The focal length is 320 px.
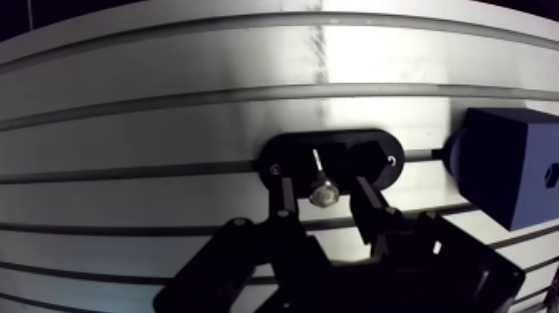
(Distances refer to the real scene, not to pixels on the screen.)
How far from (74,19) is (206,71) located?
11.5 cm

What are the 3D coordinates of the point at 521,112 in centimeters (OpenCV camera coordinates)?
(19.4, -3.6, 18.5)

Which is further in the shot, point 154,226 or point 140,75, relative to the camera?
point 154,226

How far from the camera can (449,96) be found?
212 millimetres

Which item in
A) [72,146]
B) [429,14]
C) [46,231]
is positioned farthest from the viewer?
[46,231]

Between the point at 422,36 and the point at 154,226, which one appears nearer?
the point at 422,36

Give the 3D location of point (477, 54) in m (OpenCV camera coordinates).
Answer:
(0.164, -0.083, 0.201)

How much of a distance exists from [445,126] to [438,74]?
0.134 ft

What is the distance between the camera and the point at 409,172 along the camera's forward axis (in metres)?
0.228

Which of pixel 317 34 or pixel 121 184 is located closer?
pixel 317 34

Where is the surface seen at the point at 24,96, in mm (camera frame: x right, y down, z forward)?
(-202, -53, 205)

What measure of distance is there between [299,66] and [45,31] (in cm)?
20.0

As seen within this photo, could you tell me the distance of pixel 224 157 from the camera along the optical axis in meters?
0.221

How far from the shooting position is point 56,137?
215 millimetres

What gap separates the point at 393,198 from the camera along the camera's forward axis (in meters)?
0.232

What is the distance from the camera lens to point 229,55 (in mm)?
203

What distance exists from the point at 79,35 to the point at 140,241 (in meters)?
0.170

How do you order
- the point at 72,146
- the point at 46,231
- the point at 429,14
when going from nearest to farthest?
the point at 429,14 < the point at 72,146 < the point at 46,231

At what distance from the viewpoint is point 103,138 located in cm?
21.6

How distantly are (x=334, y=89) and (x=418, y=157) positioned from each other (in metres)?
0.086

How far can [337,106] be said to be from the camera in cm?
21.3

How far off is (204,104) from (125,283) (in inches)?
7.00

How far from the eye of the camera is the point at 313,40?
201 millimetres
